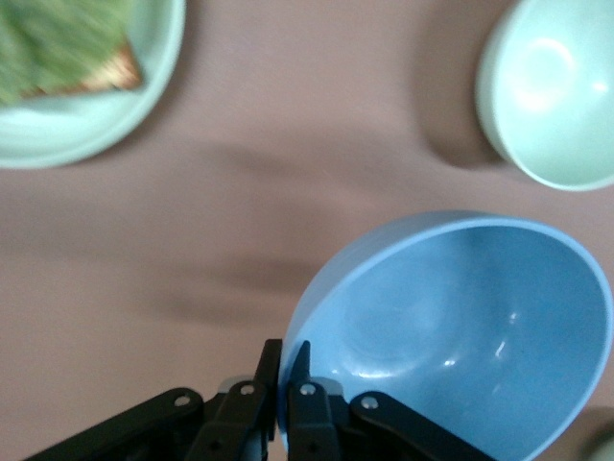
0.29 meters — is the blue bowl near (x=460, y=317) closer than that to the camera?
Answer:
Yep
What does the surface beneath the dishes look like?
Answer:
It is a plain, pinkish-beige surface with soft shadows on it.
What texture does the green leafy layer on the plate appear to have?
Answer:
It looks wrinkled and uneven, like a lettuce leaf.
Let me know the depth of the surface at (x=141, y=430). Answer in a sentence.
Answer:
The distance from the camera to the surface at (x=141, y=430) is 0.096 meters.
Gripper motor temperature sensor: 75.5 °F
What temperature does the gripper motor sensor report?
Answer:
75.5 °F
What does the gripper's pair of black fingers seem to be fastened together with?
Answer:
They seem to be fastened with metal screws or bolts.
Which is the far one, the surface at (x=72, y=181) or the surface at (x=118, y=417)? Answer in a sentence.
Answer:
In this photo, of the surface at (x=72, y=181) and the surface at (x=118, y=417), the more distant one is the surface at (x=72, y=181).
